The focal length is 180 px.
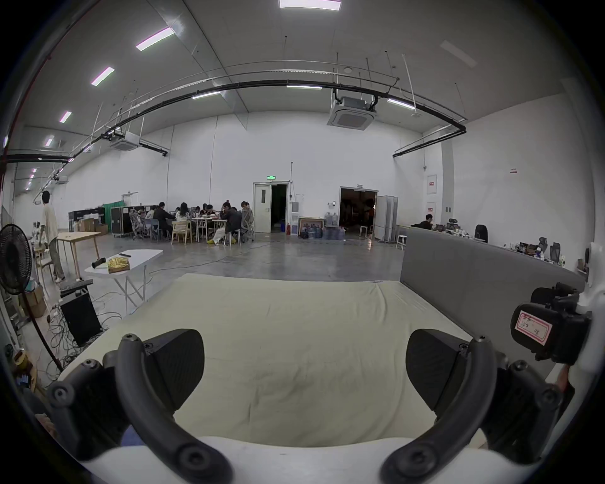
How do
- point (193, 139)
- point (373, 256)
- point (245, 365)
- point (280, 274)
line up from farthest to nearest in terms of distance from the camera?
point (193, 139)
point (373, 256)
point (280, 274)
point (245, 365)

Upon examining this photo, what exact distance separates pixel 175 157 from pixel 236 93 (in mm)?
4210

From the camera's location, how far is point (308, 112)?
248.64 inches

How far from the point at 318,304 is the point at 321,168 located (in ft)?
21.942

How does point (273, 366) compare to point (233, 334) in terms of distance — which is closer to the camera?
point (273, 366)

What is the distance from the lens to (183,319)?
0.789m

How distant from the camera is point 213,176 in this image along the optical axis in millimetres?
6696

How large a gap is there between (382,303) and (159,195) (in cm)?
964.4

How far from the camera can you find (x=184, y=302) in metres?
0.960

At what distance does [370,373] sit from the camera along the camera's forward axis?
1.798 feet

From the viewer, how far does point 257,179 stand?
22.411 ft

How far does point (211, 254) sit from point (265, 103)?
19.833 feet

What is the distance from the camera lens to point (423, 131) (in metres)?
6.241

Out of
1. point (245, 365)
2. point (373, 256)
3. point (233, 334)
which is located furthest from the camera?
point (373, 256)

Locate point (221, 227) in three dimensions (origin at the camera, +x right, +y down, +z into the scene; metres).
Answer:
(-2.274, -0.410, 4.719)

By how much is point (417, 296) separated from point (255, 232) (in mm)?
6858

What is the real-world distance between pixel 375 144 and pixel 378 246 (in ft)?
14.923

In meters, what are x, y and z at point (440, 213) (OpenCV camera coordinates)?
(5.714, -1.221, 5.988)

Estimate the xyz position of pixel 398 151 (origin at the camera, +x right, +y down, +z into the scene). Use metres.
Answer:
(4.324, -4.099, 6.693)

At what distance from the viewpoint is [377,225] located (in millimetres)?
6943

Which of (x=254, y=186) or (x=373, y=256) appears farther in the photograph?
(x=254, y=186)

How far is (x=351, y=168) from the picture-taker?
270.26 inches

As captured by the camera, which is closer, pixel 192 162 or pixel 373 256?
pixel 373 256
